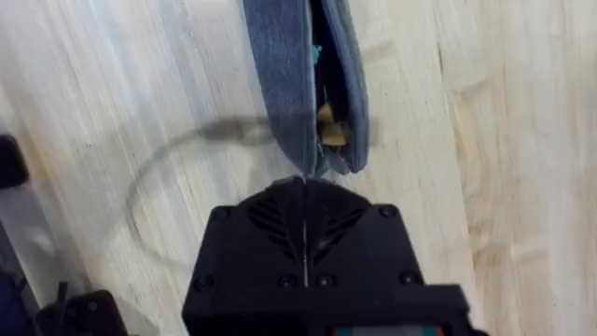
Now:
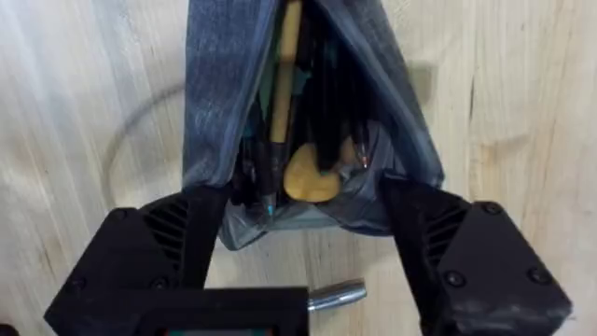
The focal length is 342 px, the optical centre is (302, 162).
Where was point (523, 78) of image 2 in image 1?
[475, 39]
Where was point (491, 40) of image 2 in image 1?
[446, 14]
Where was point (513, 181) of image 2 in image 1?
[484, 117]
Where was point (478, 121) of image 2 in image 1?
[448, 74]
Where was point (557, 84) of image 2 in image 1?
[500, 40]
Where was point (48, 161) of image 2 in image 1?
[134, 146]
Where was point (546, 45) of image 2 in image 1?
[485, 13]
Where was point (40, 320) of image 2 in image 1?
[130, 283]
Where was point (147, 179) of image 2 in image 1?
[209, 150]
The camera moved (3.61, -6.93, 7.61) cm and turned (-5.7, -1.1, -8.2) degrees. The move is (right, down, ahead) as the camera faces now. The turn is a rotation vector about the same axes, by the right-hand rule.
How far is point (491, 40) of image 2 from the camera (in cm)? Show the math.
In image 1: (446, 14)
Lens distortion: small
Corrected for the turn = (446, 14) rotated by (5.7, 1.1, 8.2) degrees = (484, -5)
Shift in y = -5 - 40 = -45 px
Pixels from centre = -5 - 162 = -167 px
Depth = (focal length * move down - pixels from centre * move ahead) / shift = (342 * (-6.93) - (-167) * 7.61) / (-45) = (-2370.06 - (-1270.87)) / (-45) = -1099.19 / (-45) = 24.4 cm
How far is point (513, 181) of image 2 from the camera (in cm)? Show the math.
In image 1: (484, 117)
Lens distortion: small
Corrected for the turn = (484, 117) rotated by (5.7, 1.1, 8.2) degrees = (502, 109)
Shift in y = 109 - 181 = -72 px
Pixels from centre = 109 - 162 = -53 px
Depth = (focal length * move down - pixels from centre * move ahead) / shift = (342 * (-6.93) - (-53) * 7.61) / (-72) = (-2370.06 - (-403.33)) / (-72) = -1966.73 / (-72) = 27.3 cm
